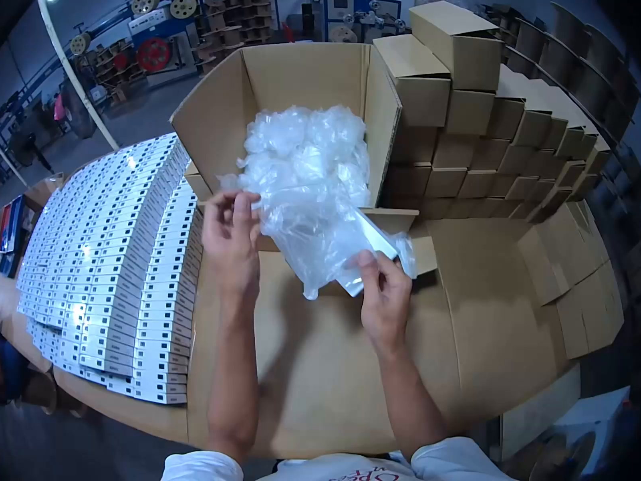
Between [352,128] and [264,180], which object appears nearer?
[264,180]

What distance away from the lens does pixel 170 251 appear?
0.486 meters

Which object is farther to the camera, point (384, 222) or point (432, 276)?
point (432, 276)

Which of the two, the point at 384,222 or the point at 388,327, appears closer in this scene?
the point at 388,327

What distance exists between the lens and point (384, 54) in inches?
13.07

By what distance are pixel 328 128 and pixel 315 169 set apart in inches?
3.92

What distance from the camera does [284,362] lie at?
1.502ft

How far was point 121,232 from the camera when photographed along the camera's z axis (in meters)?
0.406

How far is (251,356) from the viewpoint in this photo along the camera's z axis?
0.983 feet

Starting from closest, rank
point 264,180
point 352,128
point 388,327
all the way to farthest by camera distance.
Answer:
1. point 388,327
2. point 264,180
3. point 352,128

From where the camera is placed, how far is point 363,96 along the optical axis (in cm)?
51.6

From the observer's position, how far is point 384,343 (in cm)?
26.2

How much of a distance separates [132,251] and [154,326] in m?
0.165

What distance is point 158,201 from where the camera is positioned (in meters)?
0.515

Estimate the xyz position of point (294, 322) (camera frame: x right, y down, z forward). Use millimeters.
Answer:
(-53, 170, 493)

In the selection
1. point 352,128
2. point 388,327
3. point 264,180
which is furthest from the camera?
point 352,128

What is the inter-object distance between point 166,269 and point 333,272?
39.4 centimetres

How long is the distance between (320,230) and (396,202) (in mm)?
330

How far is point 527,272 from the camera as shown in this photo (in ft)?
1.892

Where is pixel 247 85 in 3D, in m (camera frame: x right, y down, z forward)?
(-0.162, -0.359, 0.472)

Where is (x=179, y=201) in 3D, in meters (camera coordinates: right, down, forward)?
(-0.358, -0.100, 0.555)

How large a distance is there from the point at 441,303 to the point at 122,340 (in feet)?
2.283

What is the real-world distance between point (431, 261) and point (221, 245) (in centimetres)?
38.4
